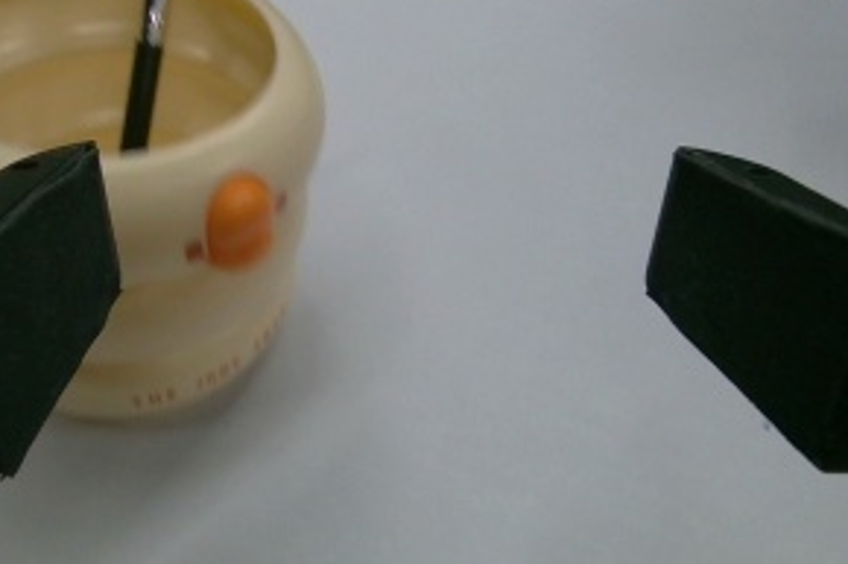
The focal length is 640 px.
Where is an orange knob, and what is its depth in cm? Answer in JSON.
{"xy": [244, 220], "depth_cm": 12.7}
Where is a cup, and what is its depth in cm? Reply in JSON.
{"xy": [168, 203], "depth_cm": 12.1}
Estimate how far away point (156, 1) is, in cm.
16.3
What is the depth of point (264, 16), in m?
0.157
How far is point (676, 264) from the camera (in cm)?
9.1
